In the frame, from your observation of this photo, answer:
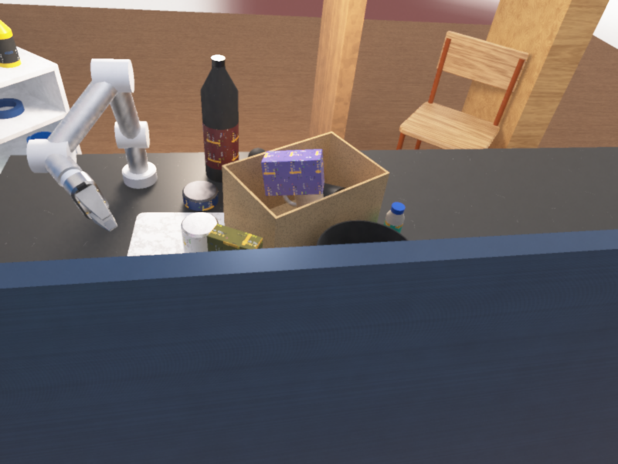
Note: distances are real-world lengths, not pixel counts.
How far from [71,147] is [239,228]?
14.21 inches

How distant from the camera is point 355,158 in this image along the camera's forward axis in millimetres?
1064

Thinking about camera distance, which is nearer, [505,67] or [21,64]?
[21,64]

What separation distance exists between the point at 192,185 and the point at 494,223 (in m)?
0.770

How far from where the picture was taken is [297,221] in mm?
893

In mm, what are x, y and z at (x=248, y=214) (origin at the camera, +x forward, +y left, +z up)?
(937, 124, 36)

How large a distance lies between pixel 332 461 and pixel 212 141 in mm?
821

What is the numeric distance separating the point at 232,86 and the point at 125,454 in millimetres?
842

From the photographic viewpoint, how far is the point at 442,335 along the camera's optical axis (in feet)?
1.194

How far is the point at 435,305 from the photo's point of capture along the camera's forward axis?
0.335 meters

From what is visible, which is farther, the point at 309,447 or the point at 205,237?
the point at 205,237

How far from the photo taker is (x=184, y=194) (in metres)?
1.092

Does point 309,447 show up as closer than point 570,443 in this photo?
Yes

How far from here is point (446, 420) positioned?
48.0 centimetres

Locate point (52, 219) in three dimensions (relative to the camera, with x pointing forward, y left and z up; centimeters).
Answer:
(103.4, 58.0, 2.9)

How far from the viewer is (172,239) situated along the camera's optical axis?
1.021 meters

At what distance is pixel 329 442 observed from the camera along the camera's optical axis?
46.6 centimetres
